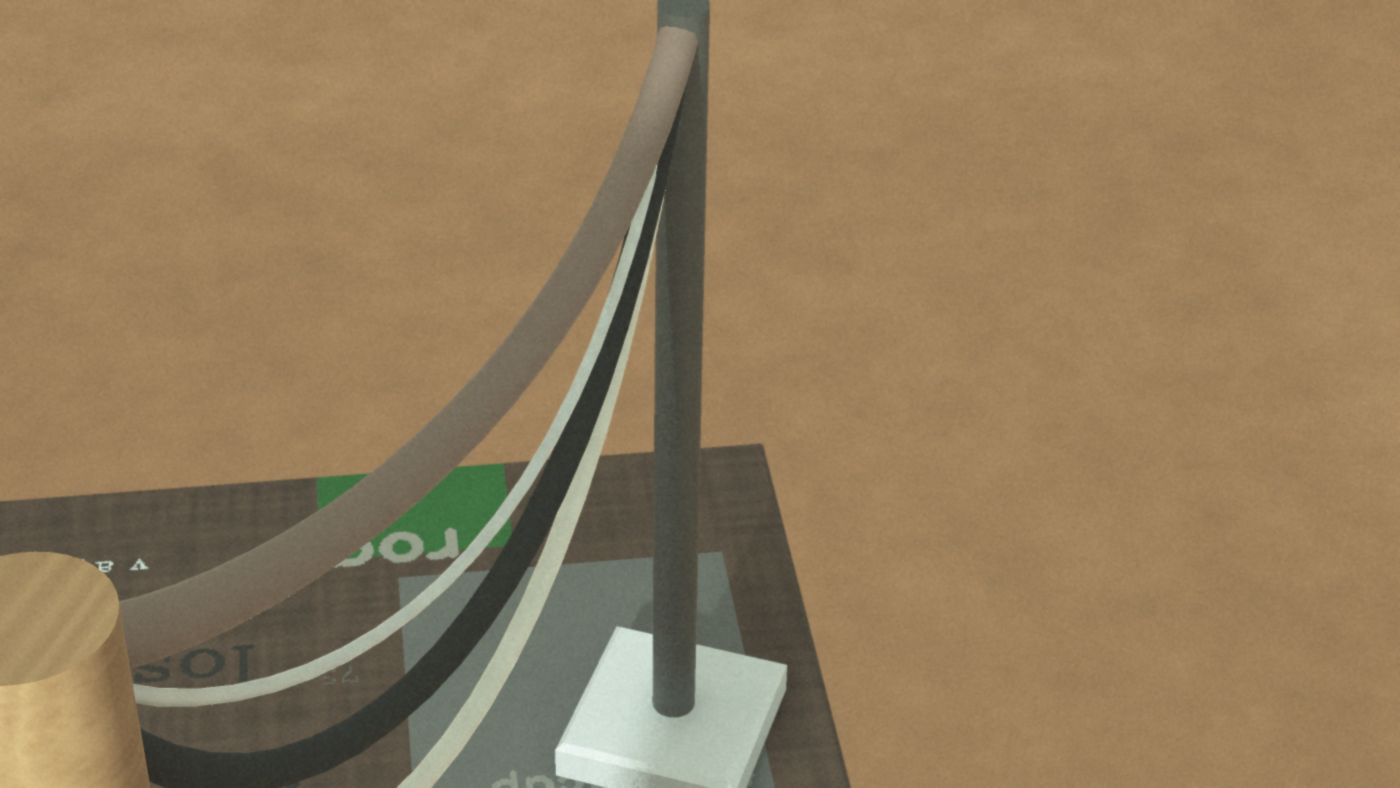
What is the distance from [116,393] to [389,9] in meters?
0.630

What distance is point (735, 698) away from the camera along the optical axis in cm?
79.1

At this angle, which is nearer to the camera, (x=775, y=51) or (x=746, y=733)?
(x=746, y=733)

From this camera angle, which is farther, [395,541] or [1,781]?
[395,541]

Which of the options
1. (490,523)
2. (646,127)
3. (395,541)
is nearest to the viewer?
(490,523)

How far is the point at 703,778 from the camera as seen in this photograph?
2.506 ft

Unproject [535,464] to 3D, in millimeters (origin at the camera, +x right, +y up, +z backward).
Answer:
(-39, -17, -588)

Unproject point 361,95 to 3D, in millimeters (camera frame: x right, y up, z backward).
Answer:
(-311, 274, -2299)

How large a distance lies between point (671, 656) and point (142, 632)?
392mm

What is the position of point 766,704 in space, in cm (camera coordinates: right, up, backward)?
(2.1, -9.8, -79.0)

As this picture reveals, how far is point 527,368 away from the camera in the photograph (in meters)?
0.553

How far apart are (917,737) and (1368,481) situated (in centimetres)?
45.0

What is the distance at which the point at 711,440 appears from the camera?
1908 millimetres

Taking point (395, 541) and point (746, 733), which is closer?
point (746, 733)

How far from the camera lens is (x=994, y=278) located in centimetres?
208.4

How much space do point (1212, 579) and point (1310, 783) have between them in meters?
0.201

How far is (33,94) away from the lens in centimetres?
229.1

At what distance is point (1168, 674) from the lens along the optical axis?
67.47 inches

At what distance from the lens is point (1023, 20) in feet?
7.974

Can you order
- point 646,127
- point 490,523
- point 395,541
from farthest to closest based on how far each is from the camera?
point 395,541 > point 646,127 > point 490,523

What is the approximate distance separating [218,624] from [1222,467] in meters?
1.553

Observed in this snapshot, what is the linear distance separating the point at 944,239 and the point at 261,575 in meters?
1.730

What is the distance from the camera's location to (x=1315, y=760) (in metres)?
1.652
